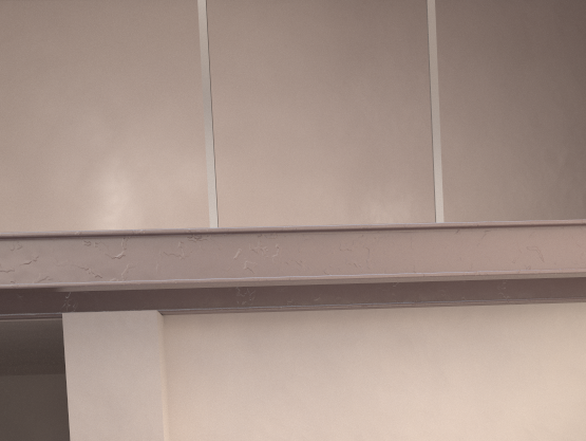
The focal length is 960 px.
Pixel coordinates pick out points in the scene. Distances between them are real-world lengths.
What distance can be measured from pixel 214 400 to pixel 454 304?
1180 millimetres

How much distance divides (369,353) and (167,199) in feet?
8.05

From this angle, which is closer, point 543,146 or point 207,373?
point 207,373

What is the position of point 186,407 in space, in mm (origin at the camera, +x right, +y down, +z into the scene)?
(-494, 824, 4376)

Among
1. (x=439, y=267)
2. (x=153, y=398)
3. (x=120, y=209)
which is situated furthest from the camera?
(x=120, y=209)

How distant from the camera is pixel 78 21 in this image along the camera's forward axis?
22.2ft

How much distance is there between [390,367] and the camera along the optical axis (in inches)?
173

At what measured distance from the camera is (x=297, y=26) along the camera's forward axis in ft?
22.1

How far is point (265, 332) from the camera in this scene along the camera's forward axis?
4451 mm

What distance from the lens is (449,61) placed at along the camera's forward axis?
262 inches

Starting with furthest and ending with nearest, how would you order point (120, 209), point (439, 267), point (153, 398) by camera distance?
point (120, 209) → point (153, 398) → point (439, 267)

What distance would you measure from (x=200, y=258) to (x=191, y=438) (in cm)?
98

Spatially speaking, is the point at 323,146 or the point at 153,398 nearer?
the point at 153,398

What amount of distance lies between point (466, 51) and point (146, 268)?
3.55 metres

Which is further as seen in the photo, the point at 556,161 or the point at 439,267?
the point at 556,161

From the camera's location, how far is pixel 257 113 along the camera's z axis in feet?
21.7

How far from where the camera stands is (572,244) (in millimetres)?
3803

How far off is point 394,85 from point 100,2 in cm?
188

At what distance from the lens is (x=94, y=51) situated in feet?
22.0

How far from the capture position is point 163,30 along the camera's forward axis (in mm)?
6737

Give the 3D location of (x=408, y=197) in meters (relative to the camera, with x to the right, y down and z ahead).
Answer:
(0.74, -0.15, 6.47)

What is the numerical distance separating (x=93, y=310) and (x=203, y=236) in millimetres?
910

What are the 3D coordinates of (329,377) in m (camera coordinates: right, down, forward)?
(0.16, 0.69, 4.40)
